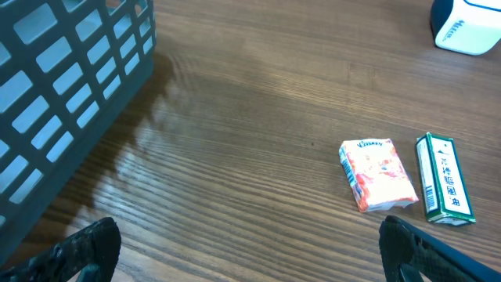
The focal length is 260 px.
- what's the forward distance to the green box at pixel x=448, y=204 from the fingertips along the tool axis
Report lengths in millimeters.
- About 117 millimeters.
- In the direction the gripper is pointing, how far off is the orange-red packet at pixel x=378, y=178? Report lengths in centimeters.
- Looks like 13.3 centimeters.
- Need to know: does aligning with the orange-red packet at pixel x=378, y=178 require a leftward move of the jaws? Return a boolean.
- False
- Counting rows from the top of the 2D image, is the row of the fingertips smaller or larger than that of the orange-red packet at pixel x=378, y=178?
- The row number is larger for the fingertips.
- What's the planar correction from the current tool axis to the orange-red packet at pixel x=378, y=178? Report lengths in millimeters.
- Move the gripper 123 millimeters to the right and 67 millimeters down.
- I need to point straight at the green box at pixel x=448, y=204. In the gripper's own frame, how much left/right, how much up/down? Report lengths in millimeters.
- To line the gripper up with the green box at pixel x=448, y=204 in its own frame, it should move 188 millimeters to the right and 86 millimeters down.
